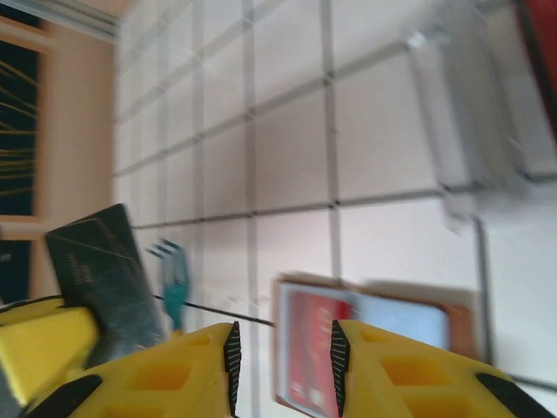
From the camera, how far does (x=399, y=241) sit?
22.3 centimetres

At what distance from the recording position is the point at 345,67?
26.0 centimetres

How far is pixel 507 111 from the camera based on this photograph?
0.592 ft

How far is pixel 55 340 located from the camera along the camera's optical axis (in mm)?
147

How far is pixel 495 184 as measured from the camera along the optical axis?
183 millimetres

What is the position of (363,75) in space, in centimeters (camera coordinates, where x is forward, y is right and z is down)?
(24.8, 6.2, -9.9)

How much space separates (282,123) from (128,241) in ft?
0.658

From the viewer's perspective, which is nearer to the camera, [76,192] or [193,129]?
[193,129]

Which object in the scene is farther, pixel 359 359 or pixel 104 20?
pixel 104 20

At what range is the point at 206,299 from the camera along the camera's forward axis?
0.389 meters

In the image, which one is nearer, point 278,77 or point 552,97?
point 552,97

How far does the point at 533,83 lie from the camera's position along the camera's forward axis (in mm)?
172

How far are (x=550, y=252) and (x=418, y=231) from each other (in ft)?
0.219

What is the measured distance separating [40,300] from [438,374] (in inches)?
7.96

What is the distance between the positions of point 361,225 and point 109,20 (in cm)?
73.4

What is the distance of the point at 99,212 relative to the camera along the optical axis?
0.147 metres

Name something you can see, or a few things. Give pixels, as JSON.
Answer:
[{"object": "card holder", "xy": [374, 323]}]

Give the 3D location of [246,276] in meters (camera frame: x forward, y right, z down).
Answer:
(0.338, -0.031, 0.063)
